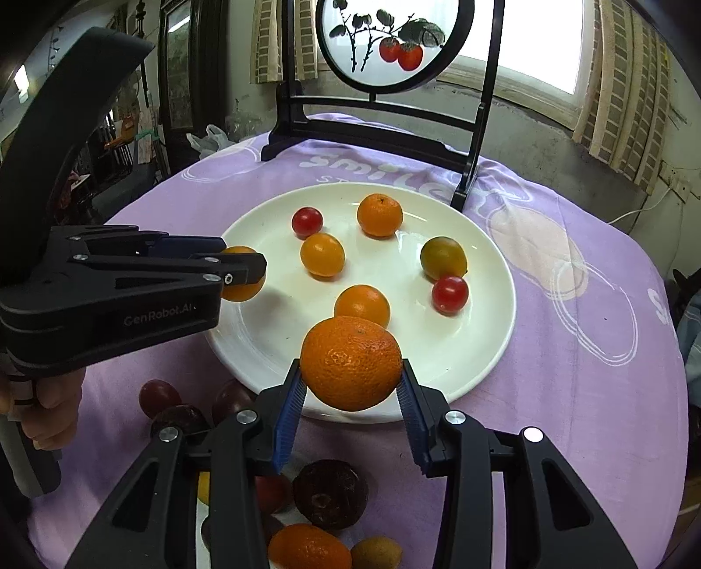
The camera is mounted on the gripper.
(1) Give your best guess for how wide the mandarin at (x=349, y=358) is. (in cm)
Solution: 4.3 centimeters
